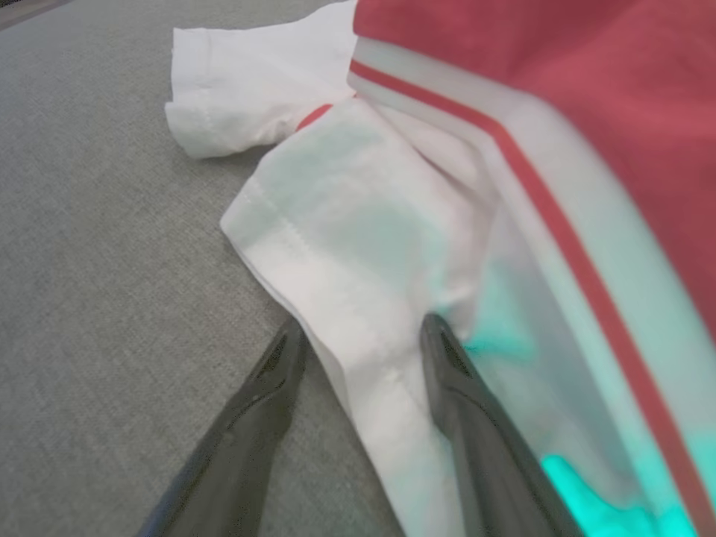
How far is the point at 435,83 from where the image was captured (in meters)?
0.115

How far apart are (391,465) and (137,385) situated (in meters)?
0.070

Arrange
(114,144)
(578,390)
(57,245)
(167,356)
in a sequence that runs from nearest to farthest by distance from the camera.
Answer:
(578,390)
(167,356)
(57,245)
(114,144)

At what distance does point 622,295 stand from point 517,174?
3.7cm

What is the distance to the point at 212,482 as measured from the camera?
6.0 centimetres

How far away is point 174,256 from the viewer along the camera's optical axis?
0.385ft

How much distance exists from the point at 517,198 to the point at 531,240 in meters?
0.011

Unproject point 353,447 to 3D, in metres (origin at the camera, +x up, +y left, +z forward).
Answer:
(-0.041, 0.001, 0.082)

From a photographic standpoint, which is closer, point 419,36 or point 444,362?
point 444,362

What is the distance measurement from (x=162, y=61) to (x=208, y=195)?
11.9cm

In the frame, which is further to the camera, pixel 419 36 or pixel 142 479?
pixel 419 36

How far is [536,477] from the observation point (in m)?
0.059

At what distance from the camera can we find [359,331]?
0.315 ft

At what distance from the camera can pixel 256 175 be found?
11.6 cm

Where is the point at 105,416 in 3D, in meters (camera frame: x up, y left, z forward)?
(-0.038, 0.066, 0.091)

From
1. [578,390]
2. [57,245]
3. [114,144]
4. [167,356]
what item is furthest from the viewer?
[114,144]

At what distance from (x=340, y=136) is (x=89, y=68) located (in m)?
0.183

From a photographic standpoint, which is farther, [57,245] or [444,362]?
[57,245]

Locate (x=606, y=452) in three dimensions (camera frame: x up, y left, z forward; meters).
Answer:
(-0.038, -0.051, 0.071)

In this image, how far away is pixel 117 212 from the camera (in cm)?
13.2

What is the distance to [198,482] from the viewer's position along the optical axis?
0.196 feet

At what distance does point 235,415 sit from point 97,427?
4.6cm

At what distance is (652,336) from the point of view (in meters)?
0.073
